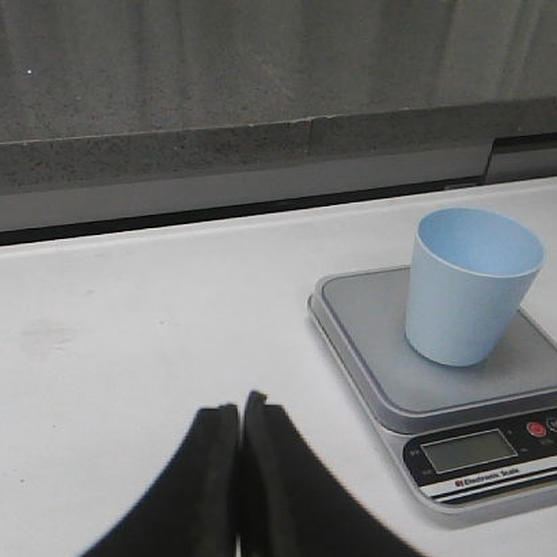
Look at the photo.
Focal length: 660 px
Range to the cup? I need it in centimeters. 44.3
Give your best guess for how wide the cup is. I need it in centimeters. 6.7
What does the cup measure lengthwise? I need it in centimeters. 10.2
